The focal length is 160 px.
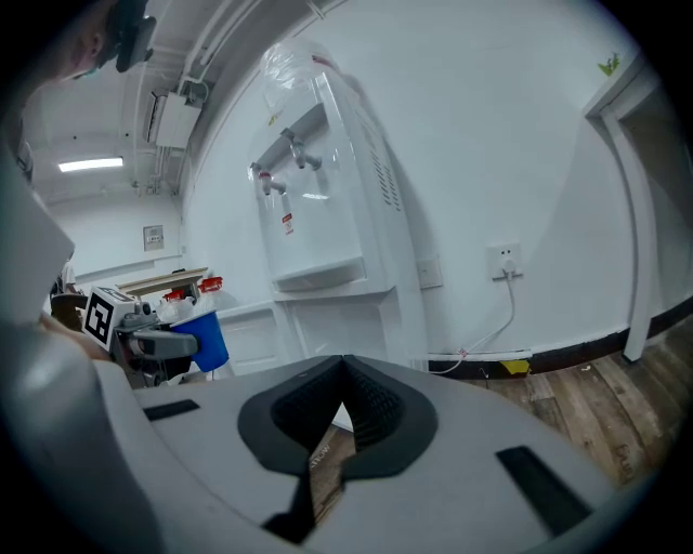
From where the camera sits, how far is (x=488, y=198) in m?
0.323

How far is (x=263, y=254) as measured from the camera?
0.372m

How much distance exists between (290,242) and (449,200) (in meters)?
0.427

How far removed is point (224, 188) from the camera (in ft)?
3.612

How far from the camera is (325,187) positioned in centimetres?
27.9

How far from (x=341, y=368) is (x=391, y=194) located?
14.88 inches

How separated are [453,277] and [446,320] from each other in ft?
0.435

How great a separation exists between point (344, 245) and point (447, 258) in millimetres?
315

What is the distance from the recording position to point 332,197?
27.4 centimetres

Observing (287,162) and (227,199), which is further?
(227,199)

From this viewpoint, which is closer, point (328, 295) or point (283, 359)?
point (328, 295)

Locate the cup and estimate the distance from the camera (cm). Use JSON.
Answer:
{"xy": [207, 339], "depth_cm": 17.6}

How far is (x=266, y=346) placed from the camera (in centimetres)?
43.3

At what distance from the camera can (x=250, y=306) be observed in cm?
39.8

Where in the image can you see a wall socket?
(504,261)

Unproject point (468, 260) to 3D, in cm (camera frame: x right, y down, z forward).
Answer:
(33.0, -4.0, 38.2)

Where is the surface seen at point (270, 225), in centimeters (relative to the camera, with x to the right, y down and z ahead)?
(-18.3, -12.0, 36.8)

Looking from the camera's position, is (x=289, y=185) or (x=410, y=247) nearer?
(x=289, y=185)

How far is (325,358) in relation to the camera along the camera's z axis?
102mm
